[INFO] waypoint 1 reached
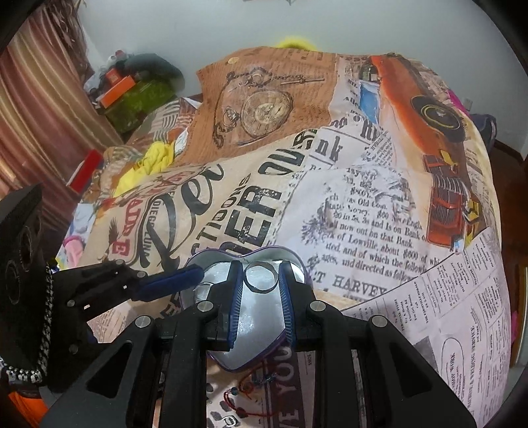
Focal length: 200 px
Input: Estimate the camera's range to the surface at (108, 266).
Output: 130mm
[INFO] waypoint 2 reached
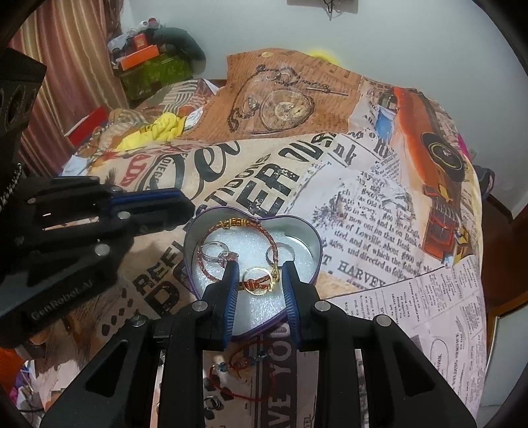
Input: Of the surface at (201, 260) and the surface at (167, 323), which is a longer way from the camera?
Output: The surface at (201, 260)
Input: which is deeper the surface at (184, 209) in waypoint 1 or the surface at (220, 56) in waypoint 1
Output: The surface at (220, 56) in waypoint 1
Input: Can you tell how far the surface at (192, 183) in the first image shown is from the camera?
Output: 277mm
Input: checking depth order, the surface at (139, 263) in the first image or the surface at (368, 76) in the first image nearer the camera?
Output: The surface at (139, 263) in the first image
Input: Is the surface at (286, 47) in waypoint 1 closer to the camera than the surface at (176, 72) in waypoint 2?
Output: Yes
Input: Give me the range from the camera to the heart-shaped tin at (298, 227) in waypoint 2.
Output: 155mm
